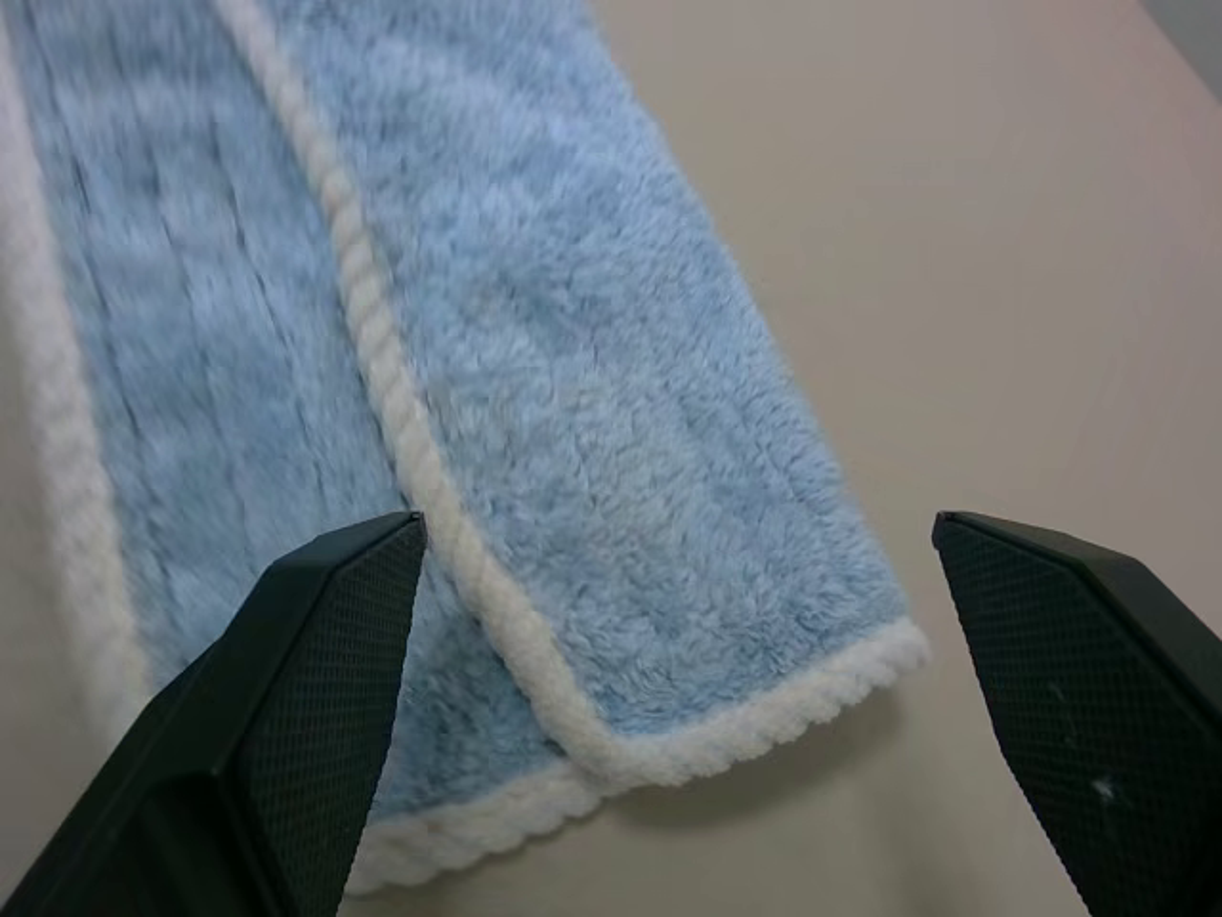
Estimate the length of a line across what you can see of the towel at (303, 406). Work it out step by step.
Actual size ≈ 12.8 cm
Opposite edges: (46, 502), (725, 251)
Apparent size = √((725 - 46)² + (502 - 251)²) = 724 px
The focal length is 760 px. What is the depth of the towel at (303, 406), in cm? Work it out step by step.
Distance = focal length × actual size / apparent size = 760 × 12.8 / 724 = 13.4 cm
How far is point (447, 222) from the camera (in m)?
0.136
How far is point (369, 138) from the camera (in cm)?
13.8
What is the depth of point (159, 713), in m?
0.060
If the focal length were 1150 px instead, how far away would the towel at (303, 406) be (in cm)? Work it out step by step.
Distance = focal length × actual size / apparent size = 1150 × 12.8 / 724 = 20.3 cm
